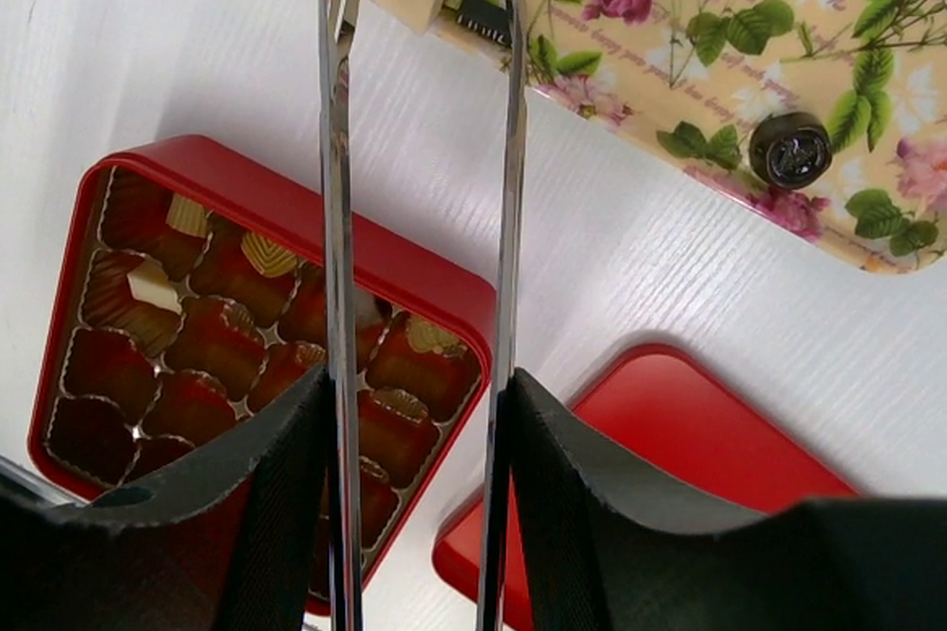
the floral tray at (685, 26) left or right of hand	right
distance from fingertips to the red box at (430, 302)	101mm
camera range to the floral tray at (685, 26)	238mm
